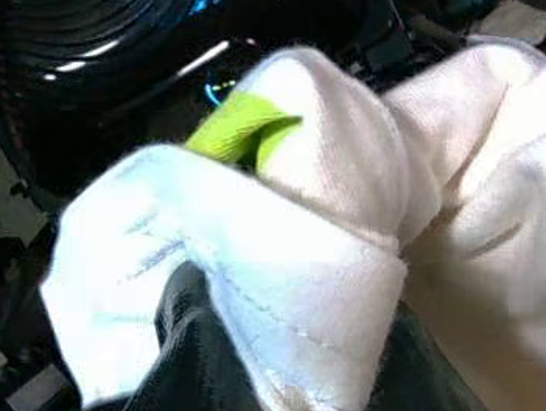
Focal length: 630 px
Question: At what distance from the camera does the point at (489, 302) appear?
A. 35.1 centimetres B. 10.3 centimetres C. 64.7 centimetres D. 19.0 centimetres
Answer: B.

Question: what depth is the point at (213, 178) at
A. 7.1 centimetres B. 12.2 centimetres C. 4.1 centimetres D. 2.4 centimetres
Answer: A.

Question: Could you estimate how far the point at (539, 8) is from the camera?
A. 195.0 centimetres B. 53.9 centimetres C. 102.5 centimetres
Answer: C.

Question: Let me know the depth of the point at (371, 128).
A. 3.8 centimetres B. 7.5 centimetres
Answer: B.

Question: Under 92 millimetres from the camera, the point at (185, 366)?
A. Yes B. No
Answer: A.

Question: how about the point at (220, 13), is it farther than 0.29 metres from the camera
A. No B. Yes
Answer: B.

